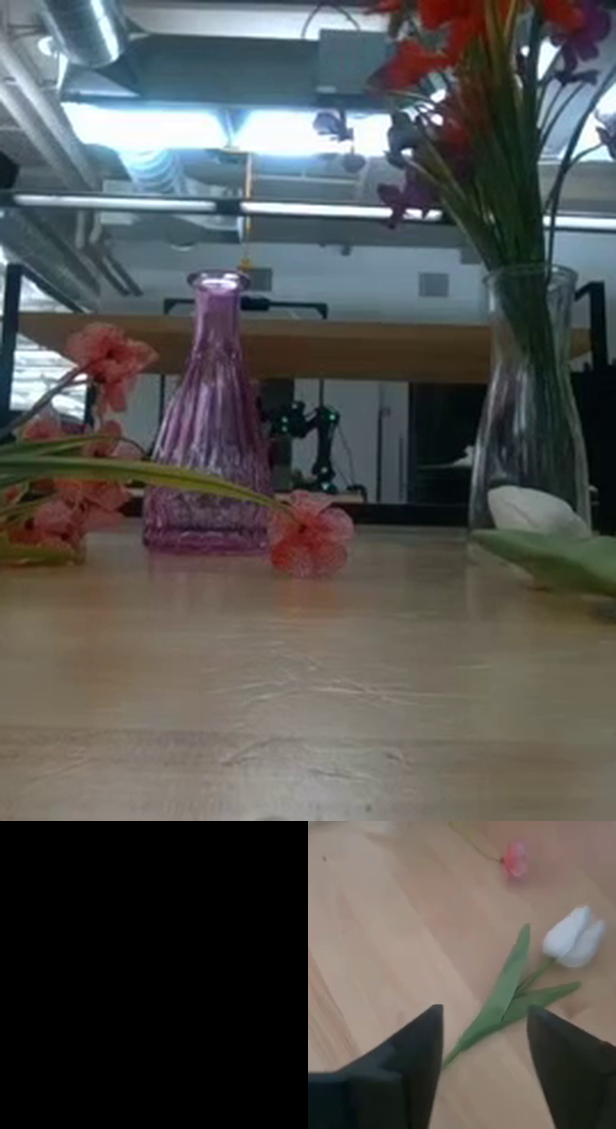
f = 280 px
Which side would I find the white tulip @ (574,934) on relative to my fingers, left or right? right
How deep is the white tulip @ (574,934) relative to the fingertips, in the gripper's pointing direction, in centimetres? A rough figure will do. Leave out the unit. 9
